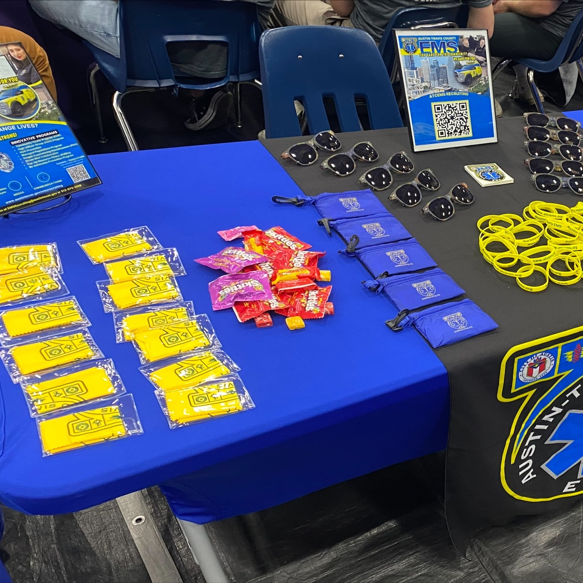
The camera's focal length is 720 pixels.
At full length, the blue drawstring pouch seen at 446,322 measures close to 6.2 inches.
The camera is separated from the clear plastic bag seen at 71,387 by 35.4 inches.
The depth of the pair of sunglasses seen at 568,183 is 57.0 inches.
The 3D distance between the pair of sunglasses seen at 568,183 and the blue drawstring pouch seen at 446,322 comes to 21.5 inches.
